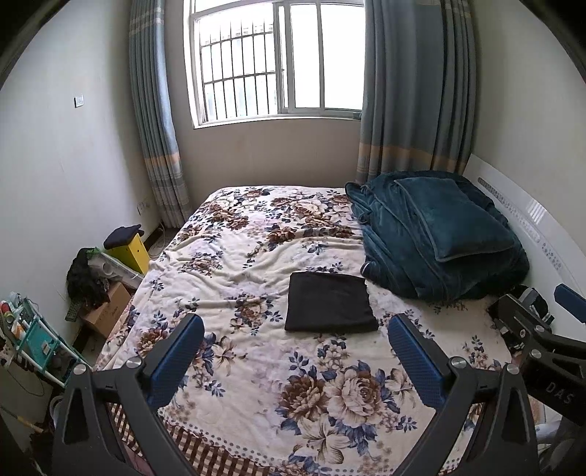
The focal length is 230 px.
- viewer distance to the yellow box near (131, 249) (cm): 150
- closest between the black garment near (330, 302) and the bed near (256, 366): bed
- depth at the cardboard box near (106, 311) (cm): 113
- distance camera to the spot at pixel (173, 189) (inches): 82
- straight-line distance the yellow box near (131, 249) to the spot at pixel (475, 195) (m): 2.43
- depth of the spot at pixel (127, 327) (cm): 74
